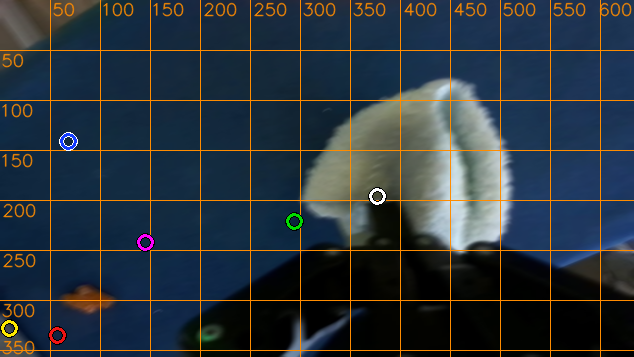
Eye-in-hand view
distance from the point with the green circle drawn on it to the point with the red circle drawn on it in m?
About 0.239 m

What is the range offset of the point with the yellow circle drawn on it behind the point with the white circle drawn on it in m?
About 0.137 m

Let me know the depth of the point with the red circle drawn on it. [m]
About 0.324 m

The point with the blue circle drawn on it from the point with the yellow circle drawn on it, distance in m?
About 0.178 m

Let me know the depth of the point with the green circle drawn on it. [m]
About 0.295 m

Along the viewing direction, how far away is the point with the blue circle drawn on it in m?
About 0.282 m

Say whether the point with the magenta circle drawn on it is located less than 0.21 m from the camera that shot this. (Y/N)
N

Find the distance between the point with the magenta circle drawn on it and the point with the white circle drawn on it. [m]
About 0.216 m

